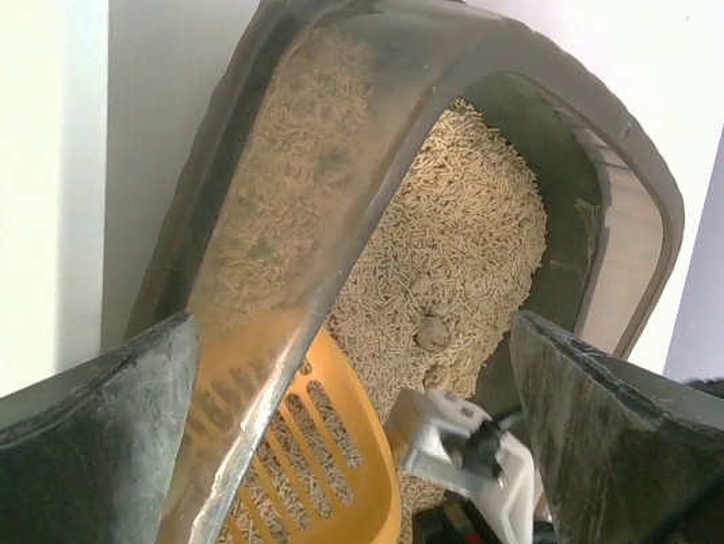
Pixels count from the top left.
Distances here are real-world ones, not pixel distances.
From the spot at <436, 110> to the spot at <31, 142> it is 0.093 metres.
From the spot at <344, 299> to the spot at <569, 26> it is 0.252 metres.
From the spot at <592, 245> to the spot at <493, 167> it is 0.084 metres.
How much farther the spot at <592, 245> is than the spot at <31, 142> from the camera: 0.206 metres.
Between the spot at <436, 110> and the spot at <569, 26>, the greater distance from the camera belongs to the spot at <569, 26>.
